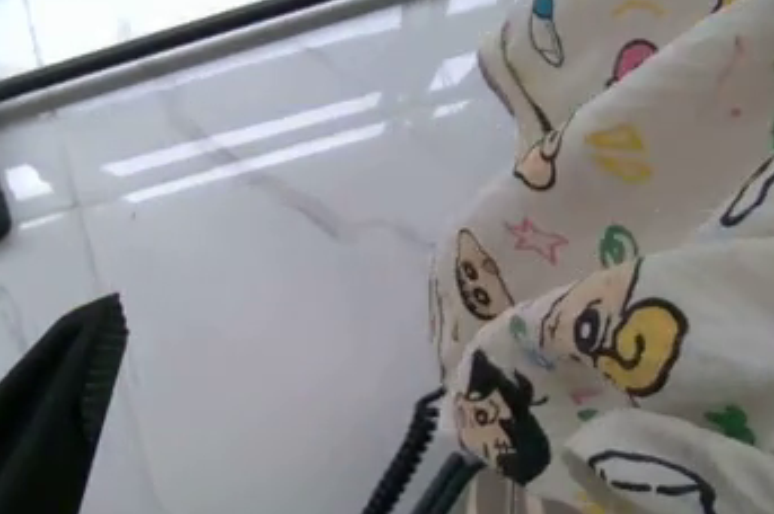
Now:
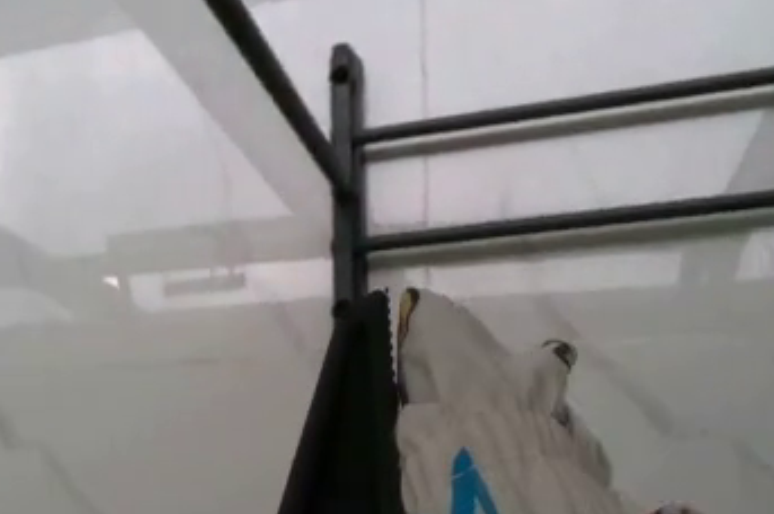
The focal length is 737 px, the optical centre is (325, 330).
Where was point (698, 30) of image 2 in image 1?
out of view
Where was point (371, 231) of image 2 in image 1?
out of view
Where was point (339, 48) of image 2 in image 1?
out of view
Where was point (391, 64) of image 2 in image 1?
out of view
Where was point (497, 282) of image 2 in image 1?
[135, 115]
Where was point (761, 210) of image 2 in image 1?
out of view
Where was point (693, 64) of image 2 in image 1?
out of view
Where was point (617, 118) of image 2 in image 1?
out of view
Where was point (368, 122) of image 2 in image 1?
out of view
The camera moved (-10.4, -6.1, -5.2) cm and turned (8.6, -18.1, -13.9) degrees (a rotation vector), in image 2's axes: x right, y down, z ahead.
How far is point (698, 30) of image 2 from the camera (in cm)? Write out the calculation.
Same point in image 1: out of view, so can't triangulate
Estimated depth ≈ 86.2 cm
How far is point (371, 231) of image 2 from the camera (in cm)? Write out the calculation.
Same point in image 1: out of view, so can't triangulate
Estimated depth ≈ 91.4 cm
